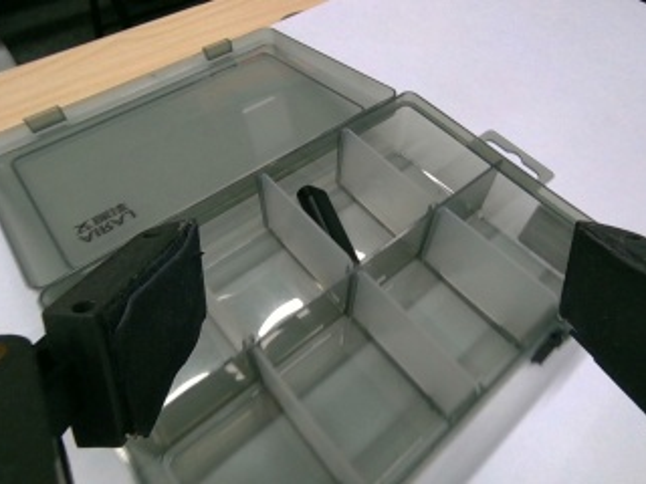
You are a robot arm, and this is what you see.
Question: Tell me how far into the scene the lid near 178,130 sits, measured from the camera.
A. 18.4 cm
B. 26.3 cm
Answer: B.

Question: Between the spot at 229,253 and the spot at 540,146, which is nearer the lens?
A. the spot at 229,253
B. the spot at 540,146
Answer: A.

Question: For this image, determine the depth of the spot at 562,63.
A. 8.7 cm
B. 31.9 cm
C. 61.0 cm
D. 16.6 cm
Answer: B.

